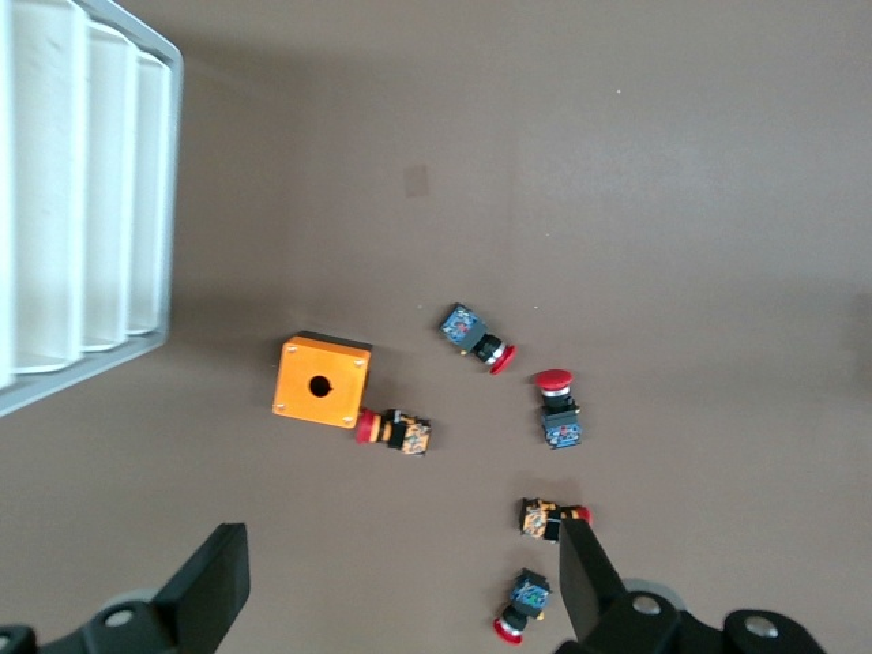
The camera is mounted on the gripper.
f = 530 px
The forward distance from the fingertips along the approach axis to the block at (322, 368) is 332 millimetres.
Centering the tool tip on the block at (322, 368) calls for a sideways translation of 101 millimetres left.
